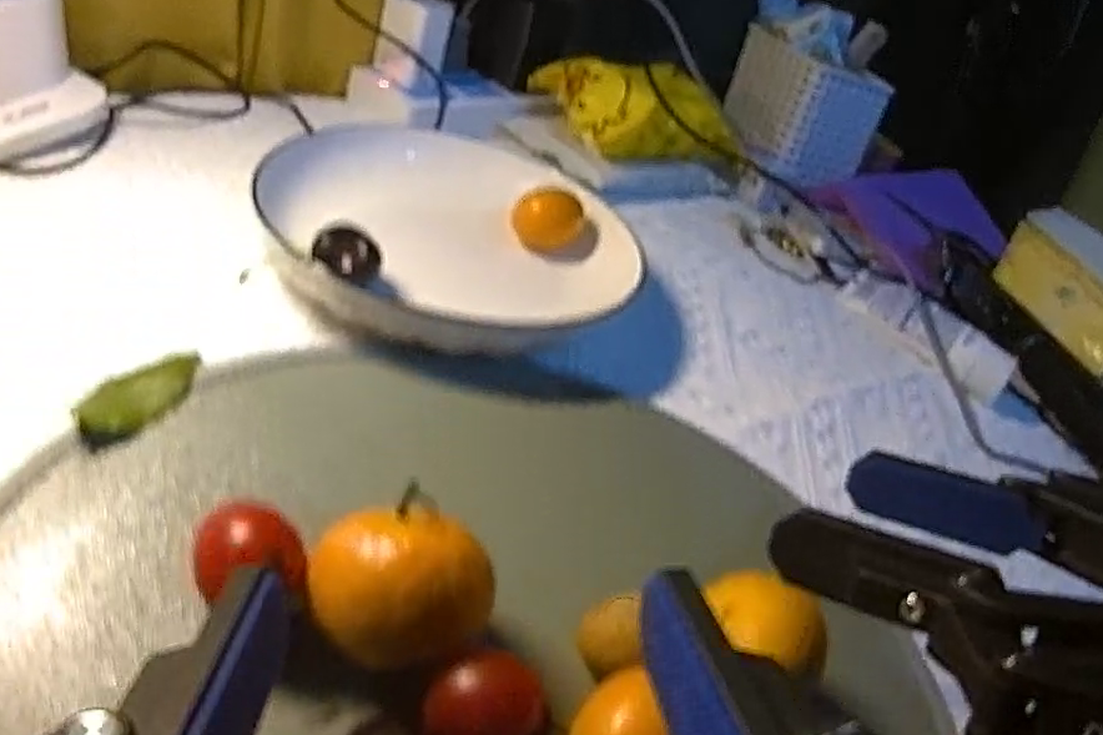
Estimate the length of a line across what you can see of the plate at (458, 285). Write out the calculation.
Physical size ~ 17.0 cm
Edge pixels: (255, 204), (640, 283)
Size in the image = sqrt((640 - 255)**2 + (283 - 204)**2) = 393 px
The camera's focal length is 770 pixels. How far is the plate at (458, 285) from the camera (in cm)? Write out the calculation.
Depth = focal length * physical size / size in the image = 770 * 17.0 / 393 = 33.3 cm
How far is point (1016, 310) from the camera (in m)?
0.427
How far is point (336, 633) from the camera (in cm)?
16.5
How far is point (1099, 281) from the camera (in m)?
0.356
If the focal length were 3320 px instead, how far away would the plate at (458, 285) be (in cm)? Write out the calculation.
Depth = focal length * physical size / size in the image = 3320 * 17.0 / 393 = 143.6 cm
